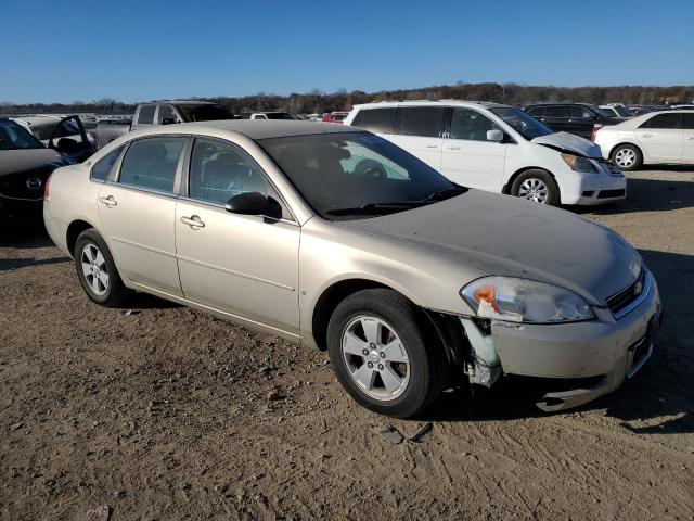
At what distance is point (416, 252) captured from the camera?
3178mm

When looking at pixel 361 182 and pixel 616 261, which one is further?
pixel 361 182

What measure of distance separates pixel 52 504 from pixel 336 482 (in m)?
1.27

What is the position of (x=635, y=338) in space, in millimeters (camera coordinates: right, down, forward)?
(1497, 402, 3111)

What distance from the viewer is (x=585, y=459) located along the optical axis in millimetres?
2914

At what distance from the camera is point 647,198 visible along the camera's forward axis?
34.2 ft

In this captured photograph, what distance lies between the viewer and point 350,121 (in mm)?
10547

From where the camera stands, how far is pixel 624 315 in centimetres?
308

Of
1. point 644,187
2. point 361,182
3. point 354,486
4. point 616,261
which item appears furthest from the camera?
point 644,187

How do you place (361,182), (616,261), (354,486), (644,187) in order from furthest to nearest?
(644,187) > (361,182) > (616,261) > (354,486)

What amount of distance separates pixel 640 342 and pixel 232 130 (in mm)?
2884

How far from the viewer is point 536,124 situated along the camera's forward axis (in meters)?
9.66

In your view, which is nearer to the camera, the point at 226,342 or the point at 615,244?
the point at 615,244

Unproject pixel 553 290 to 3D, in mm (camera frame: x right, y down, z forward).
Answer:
(1015, 147, 2951)

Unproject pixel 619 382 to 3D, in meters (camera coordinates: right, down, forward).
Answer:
(1.39, 0.62, 3.06)

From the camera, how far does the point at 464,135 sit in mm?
9414

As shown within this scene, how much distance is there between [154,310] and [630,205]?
791 centimetres

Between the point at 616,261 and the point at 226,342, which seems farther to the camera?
the point at 226,342

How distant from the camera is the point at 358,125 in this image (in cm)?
1041

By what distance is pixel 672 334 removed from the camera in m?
4.26

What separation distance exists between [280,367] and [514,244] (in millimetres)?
1724

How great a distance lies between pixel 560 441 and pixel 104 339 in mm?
3288

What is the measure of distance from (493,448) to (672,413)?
42.4 inches
